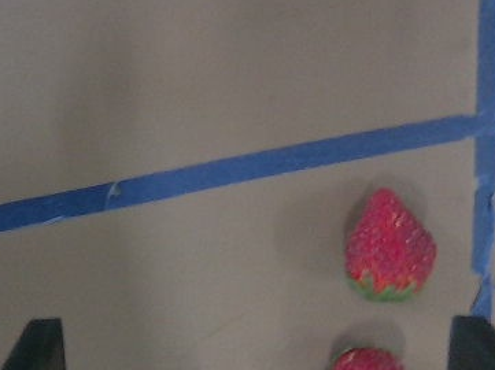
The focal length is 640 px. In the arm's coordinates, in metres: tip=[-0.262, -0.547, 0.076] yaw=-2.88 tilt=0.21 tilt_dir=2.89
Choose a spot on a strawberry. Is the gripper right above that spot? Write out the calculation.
Strawberry: at (391, 251)
Spot straight below the gripper: (205, 228)
Error right in the image ≈ 0.060 m
Error up in the image ≈ -0.005 m
Image right, in the arm's axes = (cos(yaw), sin(yaw)) = (cos(-2.88), sin(-2.88)) = (-0.966, -0.259)
Image up, in the arm's axes = (-sin(yaw), cos(yaw)) = (0.259, -0.966)
Move = error right * image right + error up * image up = 0.060 * (-0.966, -0.259) + (-0.005) * (0.259, -0.966) = (-0.059, -0.011) m
New position = tip + move = (-0.262, -0.547) + (-0.059, -0.011) = (-0.321, -0.558) m
Length of the move = sqrt((-0.059)^2 + (-0.011)^2) = 0.060 m
Lined up (within 0.02 m)? 0.060 >= 0.02, so no
